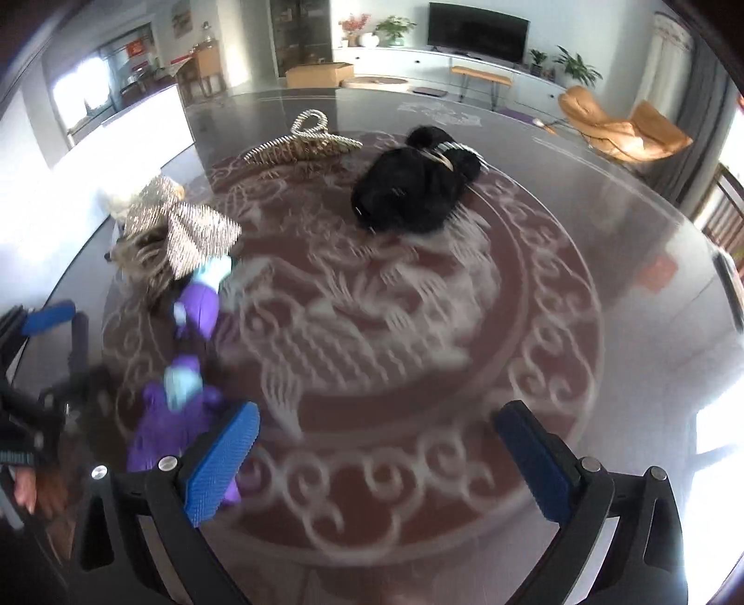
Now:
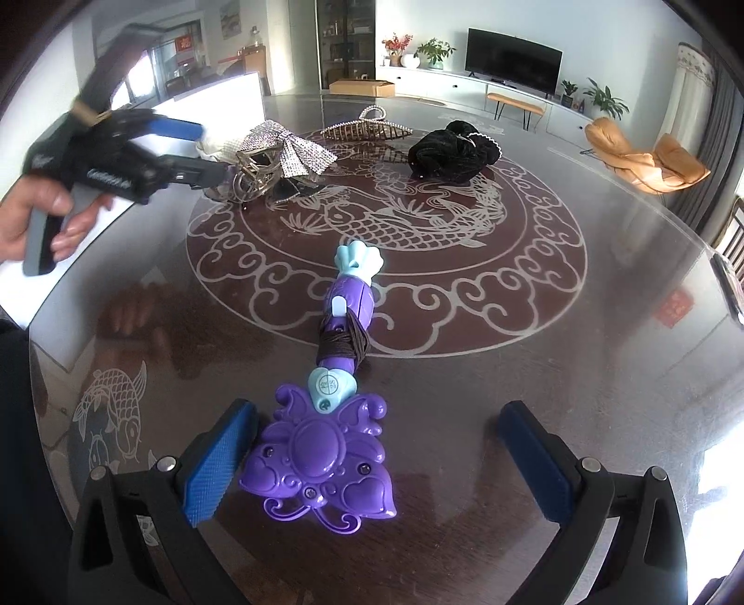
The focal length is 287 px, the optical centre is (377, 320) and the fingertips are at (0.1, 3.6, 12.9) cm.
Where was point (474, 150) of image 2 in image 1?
[450, 178]
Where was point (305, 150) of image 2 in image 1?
[196, 228]
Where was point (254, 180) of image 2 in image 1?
[147, 277]
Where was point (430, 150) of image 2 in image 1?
[384, 188]
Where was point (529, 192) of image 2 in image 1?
[525, 226]
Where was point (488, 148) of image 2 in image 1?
[468, 165]
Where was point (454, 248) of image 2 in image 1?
[424, 377]
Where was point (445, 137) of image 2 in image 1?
[406, 162]
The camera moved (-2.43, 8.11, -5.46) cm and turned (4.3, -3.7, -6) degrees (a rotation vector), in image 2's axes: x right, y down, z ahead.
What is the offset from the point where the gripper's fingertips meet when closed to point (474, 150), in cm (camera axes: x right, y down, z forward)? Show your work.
In image 1: (450, 178)
Lens distortion: too large to triangulate
Depth ≈ 20.9 cm
Right of the camera ≈ 8.5 cm
Down from the camera ≈ -14.9 cm
From the fingertips = (right, down, depth) - fingertips = (8.5, -14.9, 20.9) - (0.1, 3.6, 12.9) = (8.4, -18.5, 8.0) cm
Between the fingers? no
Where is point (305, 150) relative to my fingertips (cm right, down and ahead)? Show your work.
In image 1: (196, 228)
Lens distortion: too large to triangulate
Depth ≈ 18.1 cm
Right of the camera ≈ -5.3 cm
Down from the camera ≈ -12.6 cm
From the fingertips = (right, down, depth) - fingertips = (-5.3, -12.6, 18.1) - (0.1, 3.6, 12.9) = (-5.4, -16.2, 5.2) cm
Between the fingers? no
